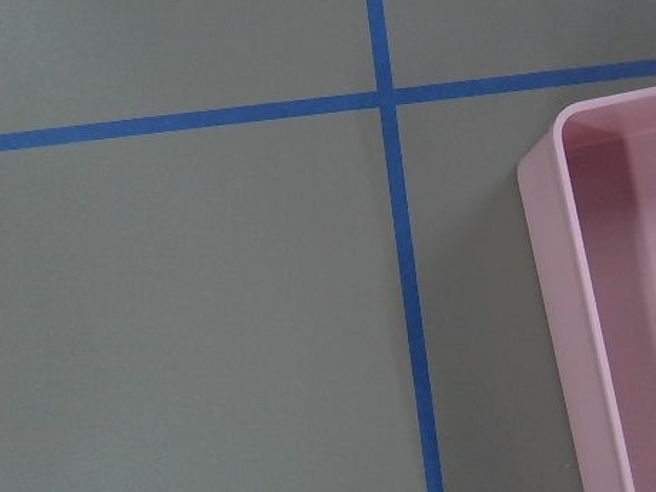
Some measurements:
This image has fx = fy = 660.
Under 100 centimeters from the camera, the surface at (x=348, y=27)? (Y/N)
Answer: Y
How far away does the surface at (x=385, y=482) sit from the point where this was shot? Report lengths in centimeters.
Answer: 40.5
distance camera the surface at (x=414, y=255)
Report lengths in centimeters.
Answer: 40.7
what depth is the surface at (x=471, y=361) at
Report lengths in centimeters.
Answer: 40.5
